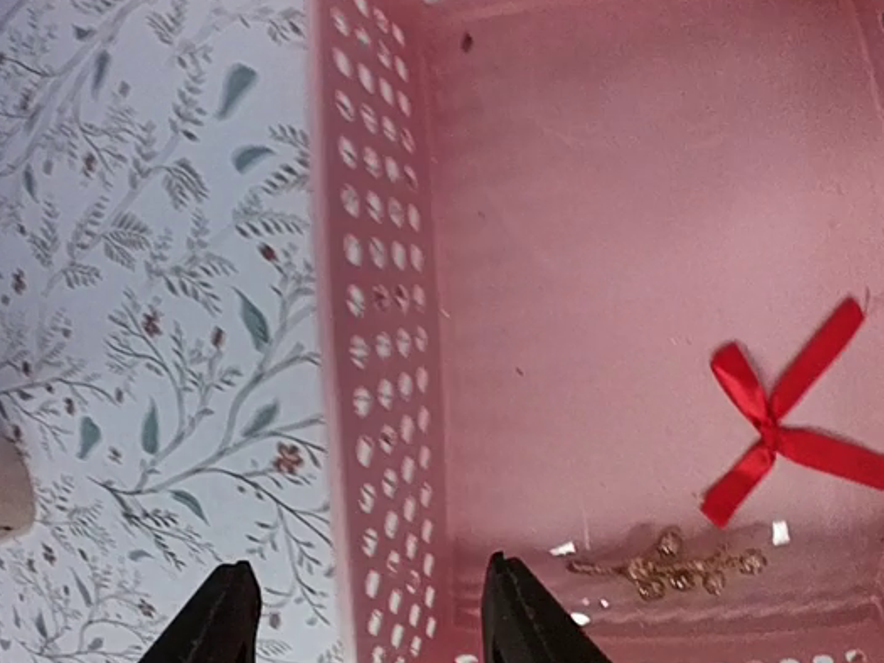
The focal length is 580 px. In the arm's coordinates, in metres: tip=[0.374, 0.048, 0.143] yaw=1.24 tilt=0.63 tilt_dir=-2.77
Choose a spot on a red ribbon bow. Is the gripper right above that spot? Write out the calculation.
Red ribbon bow: at (834, 456)
Going straight down, the gripper lands at: (511, 434)
Error right in the picture ≈ 0.130 m
Error up in the picture ≈ -0.010 m
Picture right, in the arm's axes = (cos(yaw), sin(yaw)) = (cos(1.24), sin(1.24)) = (0.325, 0.946)
Picture up, in the arm's axes = (-sin(yaw), cos(yaw)) = (-0.946, 0.325)
Move = error right × picture right + error up × picture up = 0.130 × (0.325, 0.946) + (-0.010) × (-0.946, 0.325) = (0.052, 0.120) m
New position = tip + move = (0.374, 0.048) + (0.052, 0.120) = (0.426, 0.168) m
Distance to move = √(0.052² + 0.120²) = 0.131 m
Lined up (within 0.02 m)? 0.131 ≥ 0.02, so no
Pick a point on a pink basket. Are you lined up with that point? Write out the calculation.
Pink basket: at (605, 130)
Going straight down, the gripper lands at: (511, 434)
Error right in the picture ≈ 0.041 m
Error up in the picture ≈ 0.115 m
Picture right, in the arm's axes = (cos(yaw), sin(yaw)) = (cos(1.24), sin(1.24)) = (0.325, 0.946)
Picture up, in the arm's axes = (-sin(yaw), cos(yaw)) = (-0.946, 0.325)
Move = error right × picture right + error up × picture up = 0.041 × (0.325, 0.946) + 0.115 × (-0.946, 0.325) = (-0.095, 0.076) m
New position = tip + move = (0.374, 0.048) + (-0.095, 0.076) = (0.279, 0.124) m
Distance to move = √((-0.095)² + 0.076²) = 0.122 m
Lined up (within 0.02 m)? 0.122 ≥ 0.02, so no
